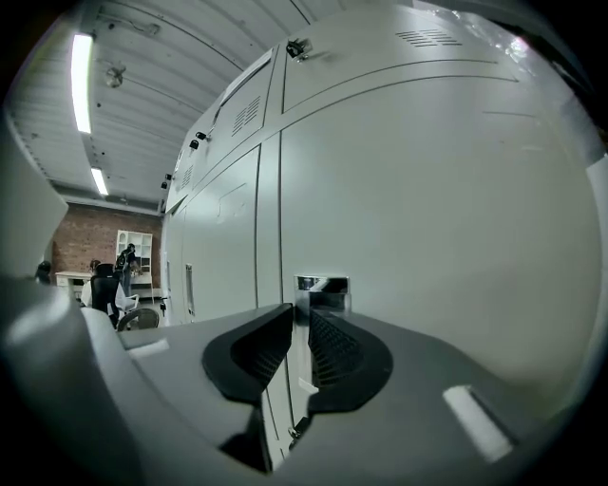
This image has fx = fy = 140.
Give me the depth of the point at column 388, row 198. Use a full sentence.
The z-distance from the camera to the point at column 388, row 198 is 0.074 m.

At what distance from the camera does the point at column 283, row 158 appear? Use a full sentence.
The estimated depth of the point at column 283, row 158 from the camera is 0.122 m.

chrome recessed latch visible? Reply YES or NO.
YES

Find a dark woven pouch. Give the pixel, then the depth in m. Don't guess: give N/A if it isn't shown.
N/A

